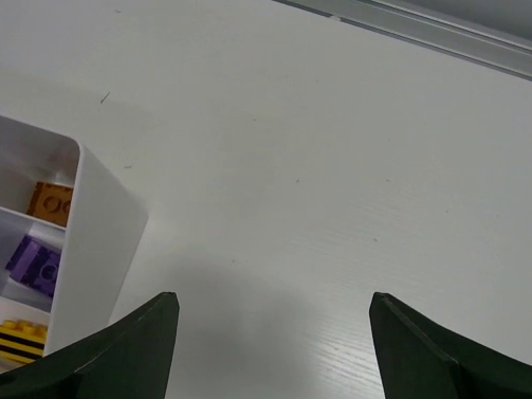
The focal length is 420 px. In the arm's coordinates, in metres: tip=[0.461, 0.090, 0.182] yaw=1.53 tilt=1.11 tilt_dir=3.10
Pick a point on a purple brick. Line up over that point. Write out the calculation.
Purple brick: pixel (33, 267)
Where the gripper would land: (276, 327)
Offset right in the image ≈ -0.175 m
Offset up in the image ≈ 0.040 m
Image right, in the arm's axes = (cos(yaw), sin(yaw)) = (cos(1.53), sin(1.53)) = (0.041, 0.999)
Image up, in the arm's axes = (-sin(yaw), cos(yaw)) = (-0.999, 0.041)
Move = offset right · image right + offset up · image up = -0.175 · (0.041, 0.999) + 0.040 · (-0.999, 0.041) = (-0.047, -0.173) m
New position = tip + move = (0.461, 0.090) + (-0.047, -0.173) = (0.414, -0.083) m
Length of the move = √((-0.047)² + (-0.173)²) = 0.179 m
Lined up before moving (within 0.02 m)? 0.179 ≥ 0.02, so no
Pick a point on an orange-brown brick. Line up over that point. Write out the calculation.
Orange-brown brick: pixel (52, 199)
Where the gripper would land: (276, 327)
Offset right in the image ≈ -0.178 m
Offset up in the image ≈ 0.098 m
Image right, in the arm's axes = (cos(yaw), sin(yaw)) = (cos(1.53), sin(1.53)) = (0.041, 0.999)
Image up, in the arm's axes = (-sin(yaw), cos(yaw)) = (-0.999, 0.041)
Move = offset right · image right + offset up · image up = -0.178 · (0.041, 0.999) + 0.098 · (-0.999, 0.041) = (-0.105, -0.174) m
New position = tip + move = (0.461, 0.090) + (-0.105, -0.174) = (0.356, -0.084) m
Length of the move = √((-0.105)² + (-0.174)²) = 0.203 m
Lined up before moving (within 0.02 m)? 0.203 ≥ 0.02, so no
